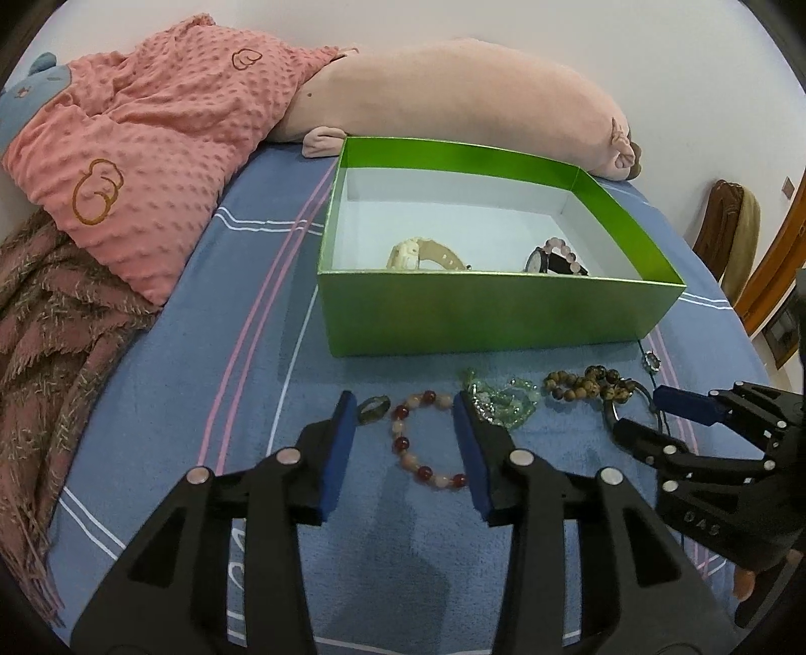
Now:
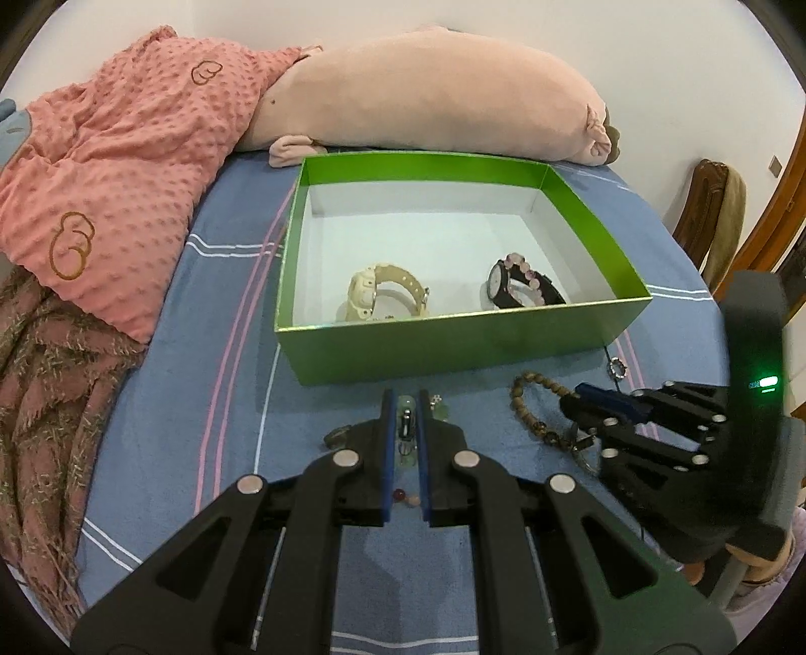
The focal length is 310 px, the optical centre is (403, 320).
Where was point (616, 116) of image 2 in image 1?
[637, 135]
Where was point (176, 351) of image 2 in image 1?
[193, 316]
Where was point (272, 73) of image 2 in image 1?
[310, 68]
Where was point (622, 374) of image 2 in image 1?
[657, 367]
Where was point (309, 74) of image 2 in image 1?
[347, 72]
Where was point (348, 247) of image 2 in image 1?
[385, 229]
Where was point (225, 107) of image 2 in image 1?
[263, 94]
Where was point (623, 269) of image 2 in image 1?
[657, 263]
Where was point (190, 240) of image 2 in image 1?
[219, 212]
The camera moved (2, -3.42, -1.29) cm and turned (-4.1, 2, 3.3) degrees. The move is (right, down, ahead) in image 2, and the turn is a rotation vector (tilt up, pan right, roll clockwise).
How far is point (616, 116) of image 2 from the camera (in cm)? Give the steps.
Same point in image 1: (637, 135)
Lens distortion: too large to triangulate
Estimated depth ≈ 53.8 cm
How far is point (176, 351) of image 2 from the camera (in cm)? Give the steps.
Same point in image 1: (193, 316)
Lens distortion: too large to triangulate
Estimated depth ≈ 20.7 cm
